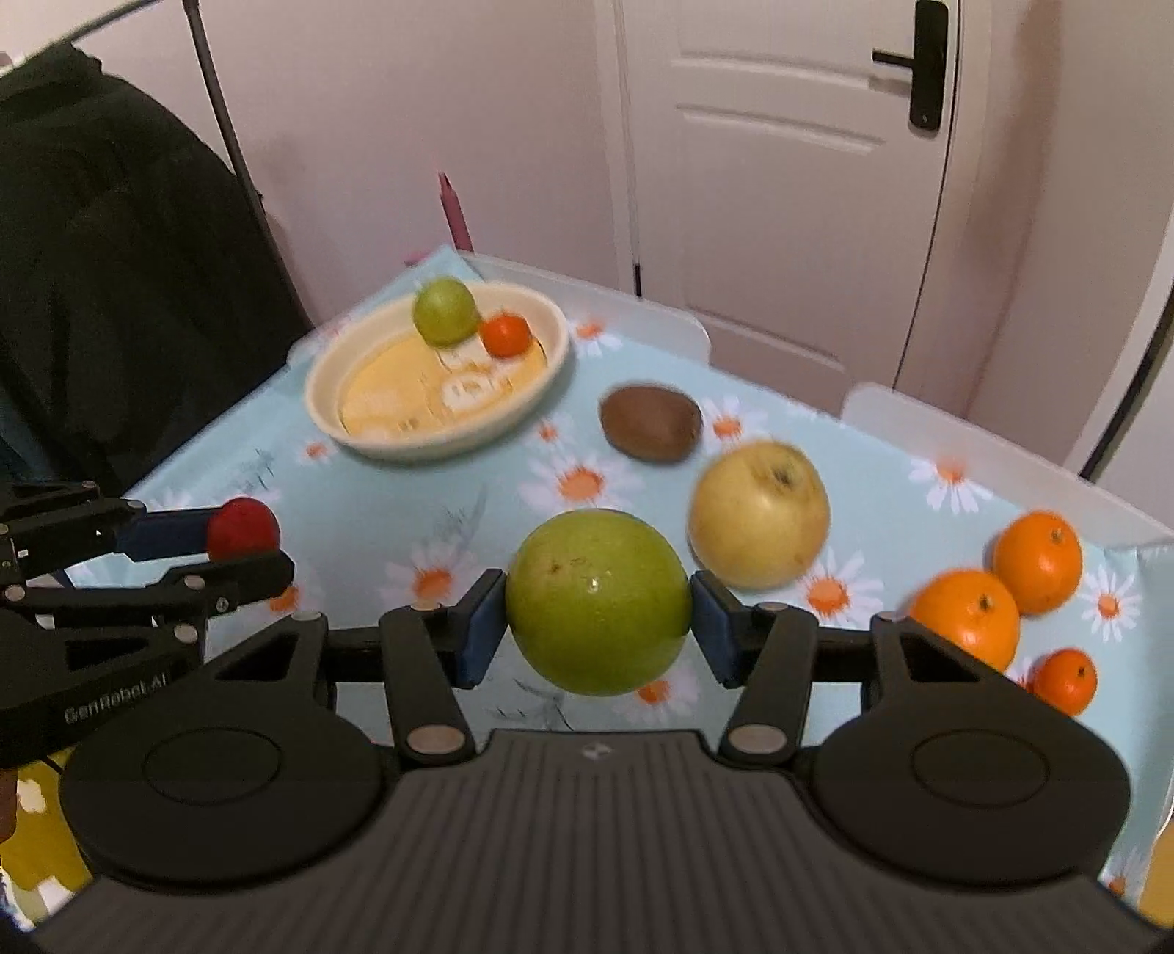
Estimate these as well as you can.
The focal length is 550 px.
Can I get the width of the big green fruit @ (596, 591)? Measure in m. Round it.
0.04 meters
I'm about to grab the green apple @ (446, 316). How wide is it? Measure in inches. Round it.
2 inches
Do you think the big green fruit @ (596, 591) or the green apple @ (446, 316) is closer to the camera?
The big green fruit
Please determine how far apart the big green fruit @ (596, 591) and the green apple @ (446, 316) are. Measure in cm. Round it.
34 centimeters
